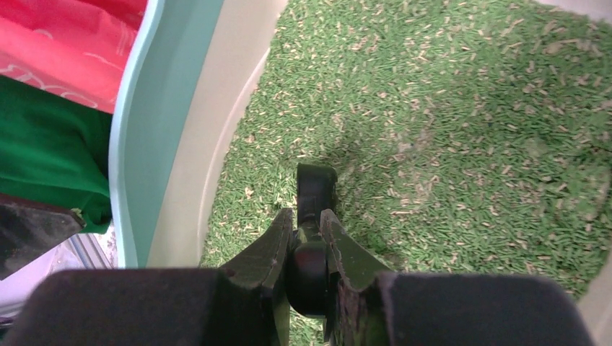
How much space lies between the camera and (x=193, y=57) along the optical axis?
0.821 ft

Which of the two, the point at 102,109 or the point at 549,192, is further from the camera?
the point at 102,109

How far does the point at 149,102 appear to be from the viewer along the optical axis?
0.225 meters

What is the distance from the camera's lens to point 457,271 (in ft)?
0.724

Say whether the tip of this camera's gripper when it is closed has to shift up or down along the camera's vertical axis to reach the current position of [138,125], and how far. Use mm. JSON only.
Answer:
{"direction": "up", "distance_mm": 56}

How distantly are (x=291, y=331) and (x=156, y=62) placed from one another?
253 mm

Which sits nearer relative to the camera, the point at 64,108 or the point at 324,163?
the point at 324,163

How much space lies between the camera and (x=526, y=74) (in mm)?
211

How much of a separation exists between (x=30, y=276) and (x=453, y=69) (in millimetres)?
867

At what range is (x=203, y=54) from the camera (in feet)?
0.851

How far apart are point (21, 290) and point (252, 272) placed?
85.9cm

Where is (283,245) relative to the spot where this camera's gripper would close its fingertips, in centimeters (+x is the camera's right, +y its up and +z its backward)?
(-0.7, -0.4, 4.7)

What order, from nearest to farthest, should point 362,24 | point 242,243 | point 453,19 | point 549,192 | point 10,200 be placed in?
point 10,200 → point 549,192 → point 453,19 → point 362,24 → point 242,243

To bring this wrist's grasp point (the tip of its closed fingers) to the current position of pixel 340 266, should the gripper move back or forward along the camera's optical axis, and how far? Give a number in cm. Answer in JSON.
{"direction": "back", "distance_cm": 6.4}

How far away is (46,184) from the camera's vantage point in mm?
371

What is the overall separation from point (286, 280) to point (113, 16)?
0.302m

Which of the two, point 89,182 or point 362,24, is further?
point 89,182

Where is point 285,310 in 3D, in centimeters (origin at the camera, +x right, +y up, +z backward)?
(-0.7, -4.1, -9.5)

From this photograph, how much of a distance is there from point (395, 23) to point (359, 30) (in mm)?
29

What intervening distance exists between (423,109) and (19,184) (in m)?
0.446

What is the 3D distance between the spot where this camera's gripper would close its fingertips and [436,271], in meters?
0.134

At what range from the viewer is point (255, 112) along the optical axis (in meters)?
0.308

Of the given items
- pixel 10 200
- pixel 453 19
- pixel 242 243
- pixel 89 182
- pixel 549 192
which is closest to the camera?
pixel 10 200

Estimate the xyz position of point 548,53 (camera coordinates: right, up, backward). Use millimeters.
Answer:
(158, 81, -204)

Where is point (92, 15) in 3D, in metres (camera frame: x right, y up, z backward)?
(-0.182, 0.136, -0.259)

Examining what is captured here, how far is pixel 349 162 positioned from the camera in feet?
0.900

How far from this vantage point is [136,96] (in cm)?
21.1
